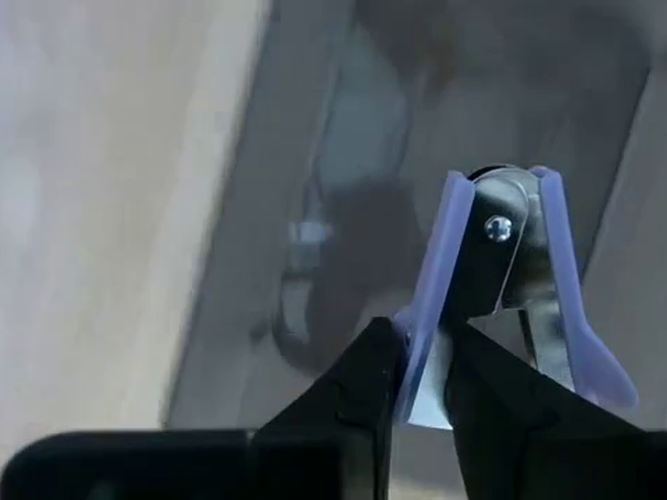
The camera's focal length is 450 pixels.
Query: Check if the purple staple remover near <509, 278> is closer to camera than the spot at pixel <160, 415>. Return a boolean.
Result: True
